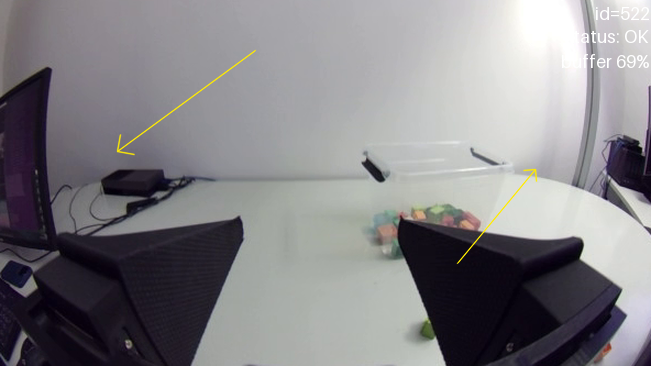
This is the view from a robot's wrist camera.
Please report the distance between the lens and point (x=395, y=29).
25.1 inches

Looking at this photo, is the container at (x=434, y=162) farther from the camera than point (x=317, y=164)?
no

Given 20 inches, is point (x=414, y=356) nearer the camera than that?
yes

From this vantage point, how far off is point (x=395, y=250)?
17.0 inches

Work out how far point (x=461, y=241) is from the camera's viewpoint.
2.5 inches

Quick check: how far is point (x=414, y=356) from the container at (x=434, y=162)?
16.7 inches

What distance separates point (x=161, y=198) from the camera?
24.9 inches

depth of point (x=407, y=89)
28.1 inches

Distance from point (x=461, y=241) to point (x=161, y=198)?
30.7 inches

